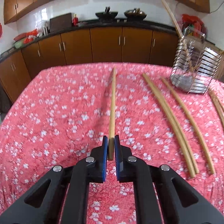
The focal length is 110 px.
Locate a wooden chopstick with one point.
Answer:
[113,103]

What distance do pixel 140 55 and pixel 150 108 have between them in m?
1.246

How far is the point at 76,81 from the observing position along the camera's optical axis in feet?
0.807

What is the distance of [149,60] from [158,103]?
1.274 m

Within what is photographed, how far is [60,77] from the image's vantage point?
0.262 meters

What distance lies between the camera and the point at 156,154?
4.93 inches

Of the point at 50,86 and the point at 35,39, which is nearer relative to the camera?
the point at 50,86

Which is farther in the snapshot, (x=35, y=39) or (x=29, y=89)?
(x=35, y=39)

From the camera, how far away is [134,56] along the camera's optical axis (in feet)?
3.861

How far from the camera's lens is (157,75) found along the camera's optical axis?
0.867ft

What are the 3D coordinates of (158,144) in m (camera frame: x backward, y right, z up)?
(-0.135, 0.065, -0.046)

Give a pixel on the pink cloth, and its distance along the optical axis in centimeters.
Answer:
(51,120), 16.4 centimeters

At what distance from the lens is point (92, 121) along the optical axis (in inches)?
6.46

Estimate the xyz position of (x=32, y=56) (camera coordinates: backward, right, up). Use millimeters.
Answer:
(-1057, -1141, 800)

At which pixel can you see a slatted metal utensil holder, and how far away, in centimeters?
[192,69], 18.0 centimeters

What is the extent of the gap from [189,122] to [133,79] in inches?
6.38

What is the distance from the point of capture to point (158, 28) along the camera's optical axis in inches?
34.28

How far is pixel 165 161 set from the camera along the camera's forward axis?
0.117 meters

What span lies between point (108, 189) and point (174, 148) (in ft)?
0.344

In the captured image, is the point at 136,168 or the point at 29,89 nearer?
the point at 136,168
